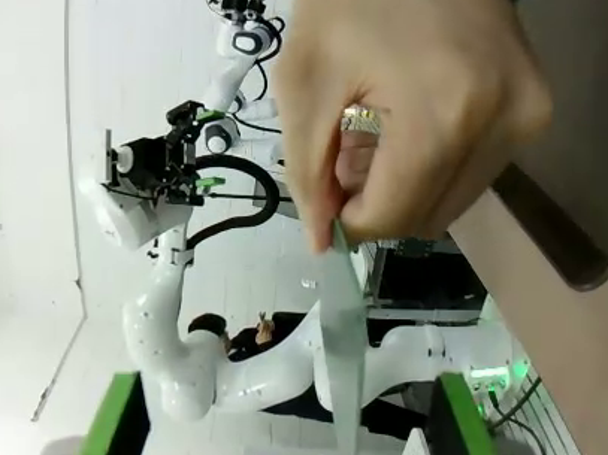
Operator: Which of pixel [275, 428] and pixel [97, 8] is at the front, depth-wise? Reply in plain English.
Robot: Going with pixel [97, 8].
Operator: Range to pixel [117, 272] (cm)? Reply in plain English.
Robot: It's 361 centimeters away.
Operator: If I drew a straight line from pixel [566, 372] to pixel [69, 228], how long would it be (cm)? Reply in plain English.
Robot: My estimate is 345 centimeters.
